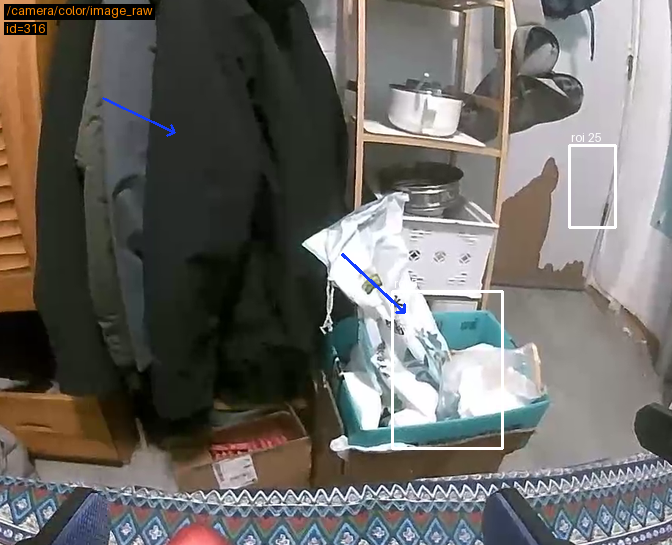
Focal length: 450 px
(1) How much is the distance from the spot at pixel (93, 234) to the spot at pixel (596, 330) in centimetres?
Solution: The distance from the spot at pixel (93, 234) to the spot at pixel (596, 330) is 178 cm.
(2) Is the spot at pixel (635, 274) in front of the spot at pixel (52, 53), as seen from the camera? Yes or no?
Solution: No.
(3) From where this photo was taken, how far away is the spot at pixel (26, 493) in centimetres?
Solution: The estimated depth of the spot at pixel (26, 493) from the camera is 40 cm.
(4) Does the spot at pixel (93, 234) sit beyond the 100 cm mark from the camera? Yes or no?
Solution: No.
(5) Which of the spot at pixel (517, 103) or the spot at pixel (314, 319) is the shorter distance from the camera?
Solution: Comparing the spot at pixel (517, 103) with the spot at pixel (314, 319), the nearer to the camera is the spot at pixel (314, 319).
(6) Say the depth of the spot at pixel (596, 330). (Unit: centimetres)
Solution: In this image, the depth of the spot at pixel (596, 330) is roughly 162 cm.
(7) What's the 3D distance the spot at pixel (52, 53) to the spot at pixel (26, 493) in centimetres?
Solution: The segment joining the spot at pixel (52, 53) and the spot at pixel (26, 493) has a length of 62 cm.
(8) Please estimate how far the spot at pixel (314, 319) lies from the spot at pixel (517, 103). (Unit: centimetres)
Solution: The real-world distance between the spot at pixel (314, 319) and the spot at pixel (517, 103) is approximately 63 cm.
